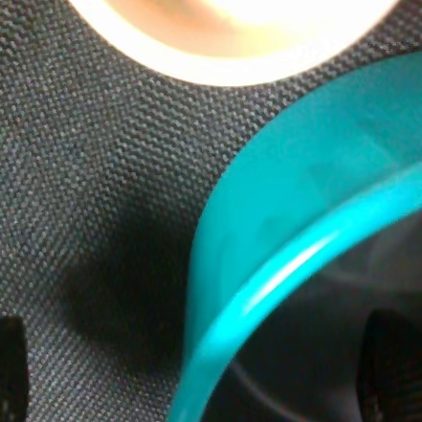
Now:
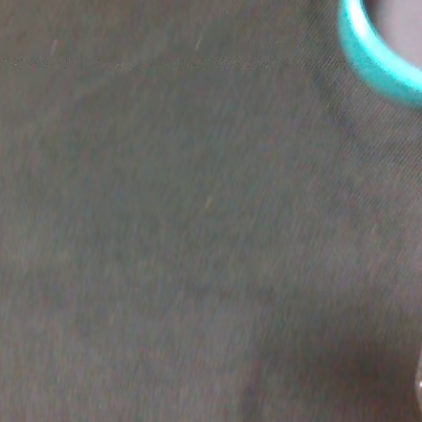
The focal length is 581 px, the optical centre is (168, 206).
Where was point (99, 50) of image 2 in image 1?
out of view
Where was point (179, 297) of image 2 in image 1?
out of view
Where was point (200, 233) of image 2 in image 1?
out of view
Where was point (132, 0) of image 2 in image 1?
out of view
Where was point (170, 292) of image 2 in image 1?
out of view
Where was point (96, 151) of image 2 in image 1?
out of view
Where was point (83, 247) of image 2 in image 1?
out of view
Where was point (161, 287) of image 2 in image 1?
out of view
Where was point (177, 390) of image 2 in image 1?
out of view
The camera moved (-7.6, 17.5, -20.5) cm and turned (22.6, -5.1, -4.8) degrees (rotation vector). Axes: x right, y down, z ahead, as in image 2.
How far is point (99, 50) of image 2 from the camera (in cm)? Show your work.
In image 1: out of view, so can't triangulate
Estimated depth ≈ 34.8 cm
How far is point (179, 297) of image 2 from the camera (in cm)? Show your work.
In image 1: out of view, so can't triangulate
Estimated depth ≈ 34.5 cm
